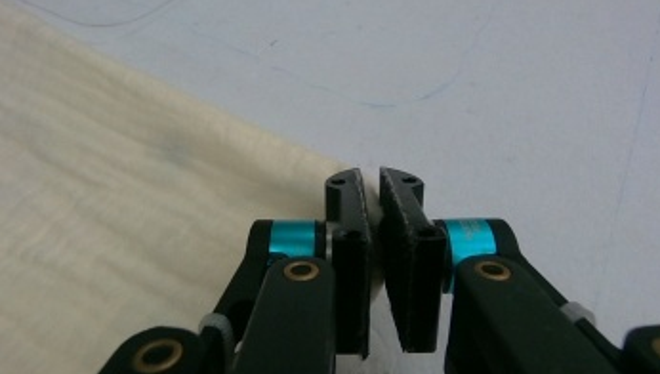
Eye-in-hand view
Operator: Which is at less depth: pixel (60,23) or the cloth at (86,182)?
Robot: the cloth at (86,182)
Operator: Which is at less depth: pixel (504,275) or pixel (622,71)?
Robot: pixel (504,275)
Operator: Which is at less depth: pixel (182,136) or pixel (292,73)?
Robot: pixel (182,136)
